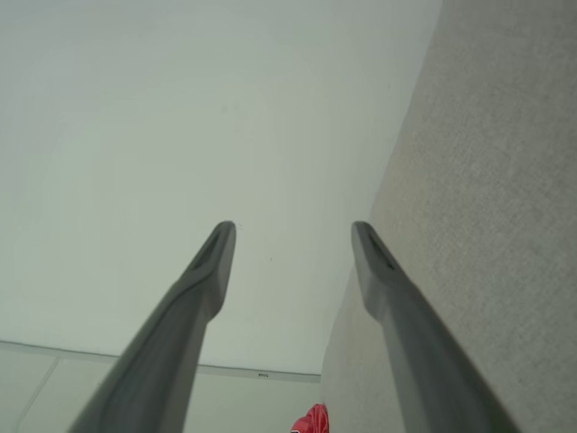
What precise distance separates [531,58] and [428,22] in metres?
0.402

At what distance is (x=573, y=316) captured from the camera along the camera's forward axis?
13.6cm

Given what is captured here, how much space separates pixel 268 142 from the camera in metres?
0.630

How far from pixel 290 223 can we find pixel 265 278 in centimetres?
21.9

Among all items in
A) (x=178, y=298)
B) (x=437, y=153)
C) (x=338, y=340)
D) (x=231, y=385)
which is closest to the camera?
(x=178, y=298)

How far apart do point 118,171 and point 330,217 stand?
524 millimetres

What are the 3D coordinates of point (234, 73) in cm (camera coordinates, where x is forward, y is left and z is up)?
(55.5, 10.3, 27.5)

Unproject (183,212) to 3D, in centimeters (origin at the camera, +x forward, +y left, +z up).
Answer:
(74.9, 26.8, 1.1)

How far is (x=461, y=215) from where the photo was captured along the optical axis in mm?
226

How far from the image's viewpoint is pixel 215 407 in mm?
1056

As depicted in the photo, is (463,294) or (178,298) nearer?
(178,298)

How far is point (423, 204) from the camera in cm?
28.8

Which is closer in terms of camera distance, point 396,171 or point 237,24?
point 396,171

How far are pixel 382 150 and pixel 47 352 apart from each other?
1.412 metres

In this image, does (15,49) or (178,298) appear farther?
(15,49)

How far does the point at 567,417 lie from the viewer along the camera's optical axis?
0.133 m

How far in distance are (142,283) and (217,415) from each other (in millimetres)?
554

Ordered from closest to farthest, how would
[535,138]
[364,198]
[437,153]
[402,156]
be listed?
[535,138] → [437,153] → [402,156] → [364,198]

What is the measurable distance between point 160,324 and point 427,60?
0.379 metres

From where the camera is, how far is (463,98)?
0.241m

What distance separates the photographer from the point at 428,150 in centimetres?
29.1

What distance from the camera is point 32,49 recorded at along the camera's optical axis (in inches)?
21.45

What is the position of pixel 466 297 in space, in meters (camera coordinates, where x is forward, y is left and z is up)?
(0.209, -0.129, -0.059)
